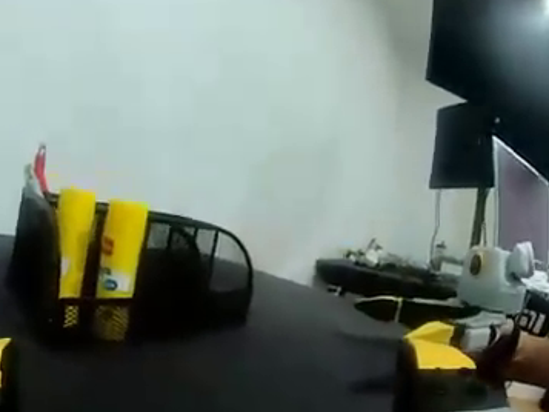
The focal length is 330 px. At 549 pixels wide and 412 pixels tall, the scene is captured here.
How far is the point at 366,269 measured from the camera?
1.296 meters

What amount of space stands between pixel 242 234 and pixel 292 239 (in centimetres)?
28.3

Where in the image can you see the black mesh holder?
(194, 272)

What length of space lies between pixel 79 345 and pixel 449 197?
260.3cm

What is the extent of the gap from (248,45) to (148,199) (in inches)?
21.16

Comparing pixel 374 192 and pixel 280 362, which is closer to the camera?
pixel 280 362

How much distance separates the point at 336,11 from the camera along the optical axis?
4.212 feet

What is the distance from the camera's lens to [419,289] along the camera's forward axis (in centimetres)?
112.9

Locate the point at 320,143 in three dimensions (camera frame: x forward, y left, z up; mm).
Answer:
(1247, -185, 238)

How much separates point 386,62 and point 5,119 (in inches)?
78.54

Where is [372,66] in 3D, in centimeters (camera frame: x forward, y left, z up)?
(163.8, -57.9, 75.0)

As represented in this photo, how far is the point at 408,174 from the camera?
218.4 centimetres

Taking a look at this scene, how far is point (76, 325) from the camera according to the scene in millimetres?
193

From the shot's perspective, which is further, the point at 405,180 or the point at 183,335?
the point at 405,180

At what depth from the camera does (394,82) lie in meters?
1.944

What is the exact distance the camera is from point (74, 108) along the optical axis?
49.5cm

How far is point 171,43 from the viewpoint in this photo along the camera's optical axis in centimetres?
65.6

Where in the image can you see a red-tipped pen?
[39,168]

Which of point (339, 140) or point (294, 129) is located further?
point (339, 140)
